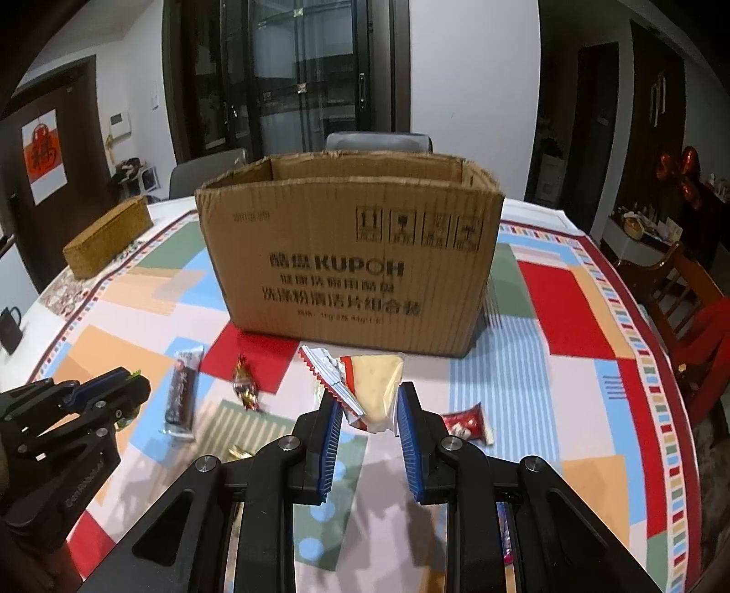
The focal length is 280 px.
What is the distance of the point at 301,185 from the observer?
16.4cm

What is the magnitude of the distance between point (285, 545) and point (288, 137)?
175.6cm

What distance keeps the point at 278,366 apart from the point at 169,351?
0.146 m

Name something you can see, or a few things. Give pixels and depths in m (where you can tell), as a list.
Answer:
- open cardboard box (351,255): 0.194 m
- red packet (465,424): 0.183 m
- pale wedge-shaped cracker (373,386): 0.122 m
- wooden chair (675,292)
- dark long bar (183,392): 0.209 m
- dark mug (12,328)

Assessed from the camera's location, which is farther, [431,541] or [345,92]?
[345,92]

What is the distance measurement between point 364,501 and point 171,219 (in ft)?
2.625

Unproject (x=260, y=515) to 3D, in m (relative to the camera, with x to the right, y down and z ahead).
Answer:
(-0.023, 0.043, 0.046)

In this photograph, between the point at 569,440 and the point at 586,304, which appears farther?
the point at 586,304

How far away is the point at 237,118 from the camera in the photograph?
1316mm

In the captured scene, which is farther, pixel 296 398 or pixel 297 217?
pixel 296 398

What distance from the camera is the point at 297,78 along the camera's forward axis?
1087 mm

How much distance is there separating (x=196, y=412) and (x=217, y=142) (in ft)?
7.527

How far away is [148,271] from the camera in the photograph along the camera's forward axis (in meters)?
0.399

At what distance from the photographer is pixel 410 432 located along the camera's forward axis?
8.5 cm

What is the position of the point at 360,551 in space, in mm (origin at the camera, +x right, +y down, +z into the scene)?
(-6, 154, 135)

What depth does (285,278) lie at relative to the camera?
0.218m

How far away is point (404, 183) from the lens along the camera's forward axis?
15.4cm

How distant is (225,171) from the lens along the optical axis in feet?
2.498
